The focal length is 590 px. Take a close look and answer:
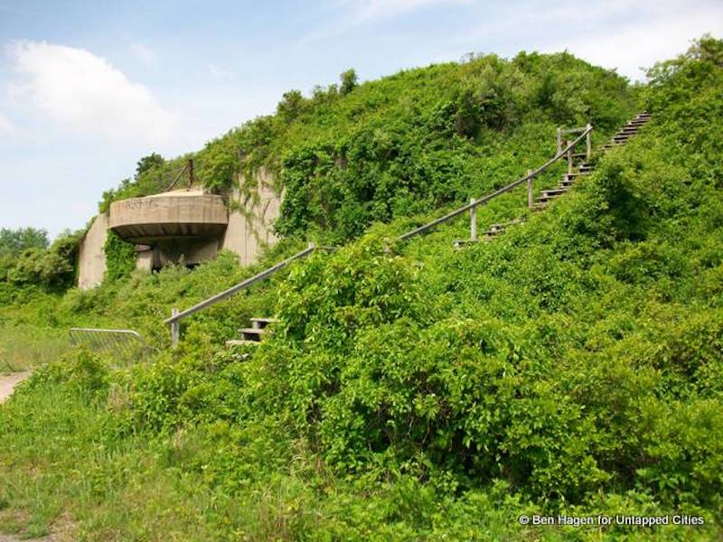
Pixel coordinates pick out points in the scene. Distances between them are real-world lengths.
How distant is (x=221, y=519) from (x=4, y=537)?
1.65 meters

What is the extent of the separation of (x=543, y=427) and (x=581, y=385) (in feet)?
1.99

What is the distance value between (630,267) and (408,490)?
220 inches

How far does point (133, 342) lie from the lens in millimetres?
9422

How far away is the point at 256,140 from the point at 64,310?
8.55 m

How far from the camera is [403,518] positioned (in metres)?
4.17

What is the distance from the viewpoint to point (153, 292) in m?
17.3

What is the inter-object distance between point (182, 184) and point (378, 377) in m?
20.0

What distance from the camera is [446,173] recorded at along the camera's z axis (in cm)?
1472

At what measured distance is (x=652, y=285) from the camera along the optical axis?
7957 mm

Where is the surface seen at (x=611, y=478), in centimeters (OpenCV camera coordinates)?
(182, 151, 427)

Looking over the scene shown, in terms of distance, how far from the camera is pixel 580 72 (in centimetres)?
1720

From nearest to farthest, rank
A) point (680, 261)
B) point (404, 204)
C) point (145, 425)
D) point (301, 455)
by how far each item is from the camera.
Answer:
point (301, 455), point (145, 425), point (680, 261), point (404, 204)

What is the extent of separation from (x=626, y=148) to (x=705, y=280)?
555 centimetres

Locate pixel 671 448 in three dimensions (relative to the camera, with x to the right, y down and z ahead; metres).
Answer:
(2.12, 1.21, 3.99)

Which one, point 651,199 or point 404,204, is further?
point 404,204

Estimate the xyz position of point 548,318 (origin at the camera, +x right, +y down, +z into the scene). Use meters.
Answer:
(2.16, 0.55, 6.79)

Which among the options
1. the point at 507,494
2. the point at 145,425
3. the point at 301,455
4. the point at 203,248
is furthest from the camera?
the point at 203,248

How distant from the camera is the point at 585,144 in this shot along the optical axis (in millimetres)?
14867

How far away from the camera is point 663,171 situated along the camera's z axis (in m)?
10.6

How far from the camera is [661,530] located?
146 inches

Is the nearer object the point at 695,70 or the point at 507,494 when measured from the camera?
the point at 507,494

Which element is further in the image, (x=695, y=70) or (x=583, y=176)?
(x=695, y=70)
